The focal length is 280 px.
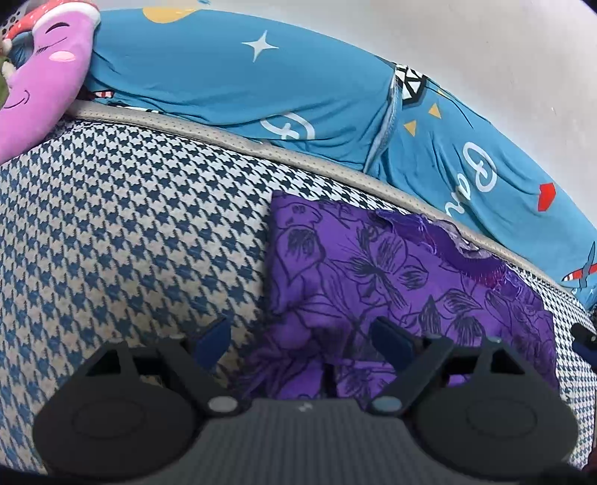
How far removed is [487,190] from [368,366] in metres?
0.36

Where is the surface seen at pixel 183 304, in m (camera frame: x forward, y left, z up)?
(0.208, 0.098, -0.037)

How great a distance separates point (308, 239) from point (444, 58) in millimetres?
388

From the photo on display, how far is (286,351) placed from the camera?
18.3 centimetres

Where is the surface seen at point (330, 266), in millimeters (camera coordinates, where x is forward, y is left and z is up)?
(235, -21, -8)

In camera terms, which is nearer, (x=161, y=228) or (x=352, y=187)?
(x=161, y=228)

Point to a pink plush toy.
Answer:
(41, 82)

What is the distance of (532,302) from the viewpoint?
33.0 cm

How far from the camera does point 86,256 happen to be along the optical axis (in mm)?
196

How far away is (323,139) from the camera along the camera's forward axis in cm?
35.9

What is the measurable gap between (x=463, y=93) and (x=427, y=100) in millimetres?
121

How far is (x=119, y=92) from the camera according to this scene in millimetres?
318

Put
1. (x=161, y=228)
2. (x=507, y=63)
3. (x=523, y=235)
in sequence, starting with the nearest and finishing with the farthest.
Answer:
(x=161, y=228), (x=507, y=63), (x=523, y=235)

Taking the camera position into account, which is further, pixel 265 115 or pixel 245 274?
pixel 265 115

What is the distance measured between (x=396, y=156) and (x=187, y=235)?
293mm

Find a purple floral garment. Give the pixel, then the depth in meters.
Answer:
(410, 283), 0.264 meters

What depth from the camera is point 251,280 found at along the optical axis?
241 millimetres

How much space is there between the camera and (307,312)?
0.20 metres

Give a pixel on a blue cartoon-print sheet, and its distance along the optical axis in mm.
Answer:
(242,78), 317 mm

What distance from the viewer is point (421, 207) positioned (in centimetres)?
37.7
